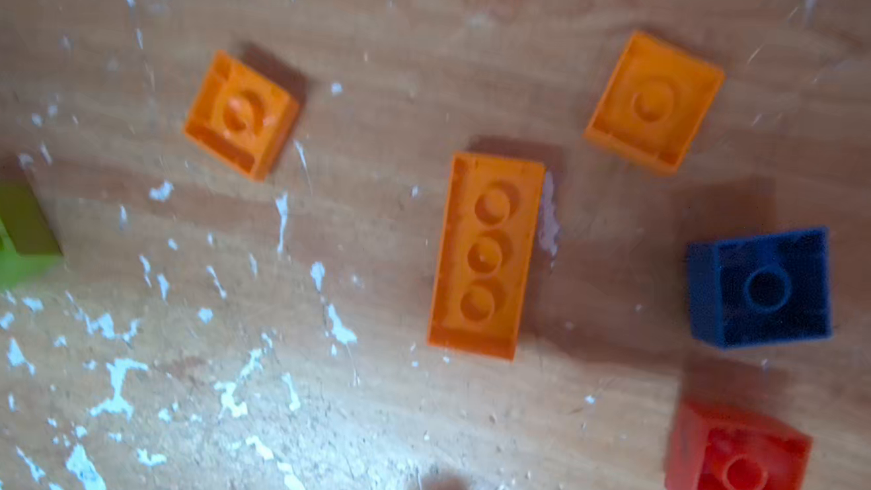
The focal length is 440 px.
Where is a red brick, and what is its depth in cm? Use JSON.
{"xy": [739, 469], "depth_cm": 14.8}
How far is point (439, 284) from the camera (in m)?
0.159
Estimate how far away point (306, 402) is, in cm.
18.4
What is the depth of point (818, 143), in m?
0.152
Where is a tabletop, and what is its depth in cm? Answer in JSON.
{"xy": [421, 5], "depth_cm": 16.4}
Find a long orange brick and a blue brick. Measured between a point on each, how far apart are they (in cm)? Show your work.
Long orange brick: pixel (485, 256), depth ≈ 15.9 cm
Blue brick: pixel (759, 286), depth ≈ 14.2 cm
Gap across the image ≈ 8.7 cm
Depth gap = 15.9 - 14.2 = 1.7 cm
Distance = √(gap across the image² + depth gap²) = √(8.7² + 1.7²) = 8.9 cm
